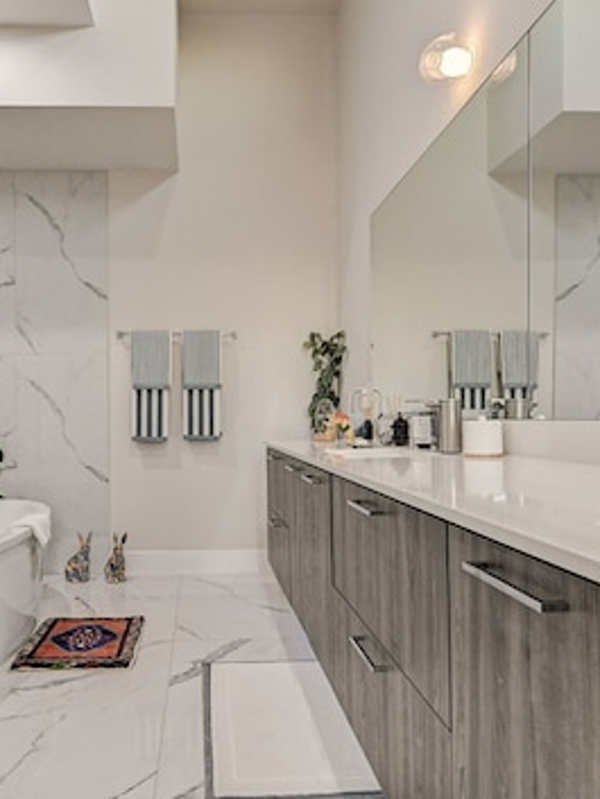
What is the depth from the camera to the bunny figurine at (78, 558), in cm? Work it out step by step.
Edge pixels: (82, 533), (79, 583)
Physical size parallel to the image plane ≈ 28.8 cm
Apparent size = √((82 − 79)² + (583 − 533)²) = 50 px
Focal length ≈ 600 px
Depth = focal length × physical size ÷ apparent size = 600 × 28.8 ÷ 50 = 345.6 cm
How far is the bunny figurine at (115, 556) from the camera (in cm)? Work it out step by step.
Edge pixels: (115, 534), (115, 584)
Physical size parallel to the image plane ≈ 28.4 cm
Apparent size = 584 − 534 = 50 px
Depth = focal length × physical size ÷ apparent size = 600 × 28.4 ÷ 50 = 340.8 cm
